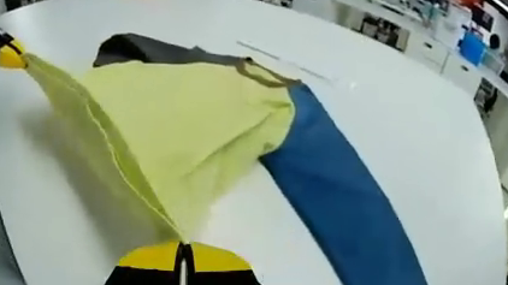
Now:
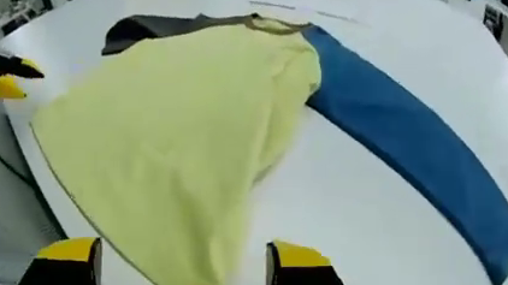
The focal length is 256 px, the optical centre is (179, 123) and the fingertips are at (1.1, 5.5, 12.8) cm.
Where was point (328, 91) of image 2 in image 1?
[287, 152]
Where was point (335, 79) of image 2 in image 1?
[299, 143]
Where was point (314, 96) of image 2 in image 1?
[271, 154]
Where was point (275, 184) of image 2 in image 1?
[203, 237]
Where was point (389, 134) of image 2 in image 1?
[328, 209]
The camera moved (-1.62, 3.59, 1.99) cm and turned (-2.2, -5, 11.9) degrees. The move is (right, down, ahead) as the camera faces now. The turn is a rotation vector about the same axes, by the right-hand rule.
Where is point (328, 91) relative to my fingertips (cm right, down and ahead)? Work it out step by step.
Same point in image 1: (287, 152)
Lens distortion: too large to triangulate
Depth by eye: about 25.6 cm
Right of the camera: about 17.1 cm
Down from the camera: about -3.7 cm
Offset = (right, down, depth) - fingertips = (17.1, -3.7, 25.6) - (1.1, 5.5, 12.8) = (16.0, -9.2, 12.8) cm
Between the fingers? no
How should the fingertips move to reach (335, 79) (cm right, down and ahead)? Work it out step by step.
Same point in image 1: (299, 143)
Lens distortion: too large to triangulate
Depth by eye: about 26.6 cm
Right of the camera: about 18.9 cm
Down from the camera: about -5.3 cm
Offset = (right, down, depth) - fingertips = (18.9, -5.3, 26.6) - (1.1, 5.5, 12.8) = (17.8, -10.8, 13.8) cm
Between the fingers? no
